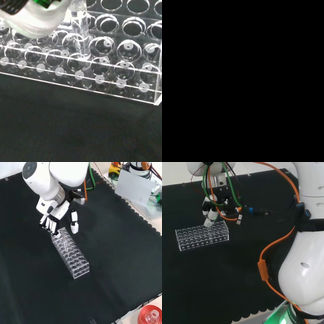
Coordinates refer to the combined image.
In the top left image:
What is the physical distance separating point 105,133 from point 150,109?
53mm

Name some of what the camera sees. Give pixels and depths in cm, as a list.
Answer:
- test tube (79, 30): 19.8 cm

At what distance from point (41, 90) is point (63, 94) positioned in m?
0.027

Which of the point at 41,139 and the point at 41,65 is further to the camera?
the point at 41,65

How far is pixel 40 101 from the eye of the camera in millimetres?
240

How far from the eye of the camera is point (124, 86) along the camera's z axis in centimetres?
23.8

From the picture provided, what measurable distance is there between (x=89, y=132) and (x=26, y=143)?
0.067 m

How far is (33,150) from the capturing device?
0.218 m

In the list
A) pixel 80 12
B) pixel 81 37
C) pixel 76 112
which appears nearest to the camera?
pixel 80 12

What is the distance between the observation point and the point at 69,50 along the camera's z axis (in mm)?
241

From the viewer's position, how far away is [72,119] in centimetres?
22.9

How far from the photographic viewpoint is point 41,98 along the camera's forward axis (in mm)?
242

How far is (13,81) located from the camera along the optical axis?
25.2 cm

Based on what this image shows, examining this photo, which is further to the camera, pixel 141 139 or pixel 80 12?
pixel 141 139

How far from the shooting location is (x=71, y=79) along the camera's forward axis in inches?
9.75

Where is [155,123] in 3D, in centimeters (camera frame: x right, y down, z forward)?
(7.4, 4.3, 22.3)

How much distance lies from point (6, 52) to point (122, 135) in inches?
6.38

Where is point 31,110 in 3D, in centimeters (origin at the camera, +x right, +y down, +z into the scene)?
(-5.4, 3.3, 23.6)
